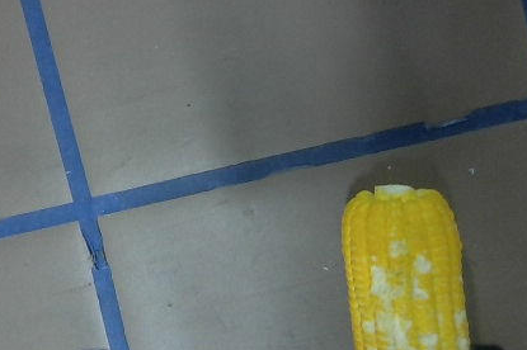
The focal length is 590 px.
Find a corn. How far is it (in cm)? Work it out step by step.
Position in the image: (400, 231)
Edge pixels: (354, 326), (465, 316)
Size in pixels = sqrt((465 - 354)^2 + (326 - 316)^2) = 111 px
Actual size ≈ 4.7 cm
Depth = focal length * actual size / size in pixels = 590 * 4.7 / 111 = 25.0 cm
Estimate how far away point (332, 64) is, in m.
0.289
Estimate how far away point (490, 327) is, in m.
0.289
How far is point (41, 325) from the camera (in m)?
0.311
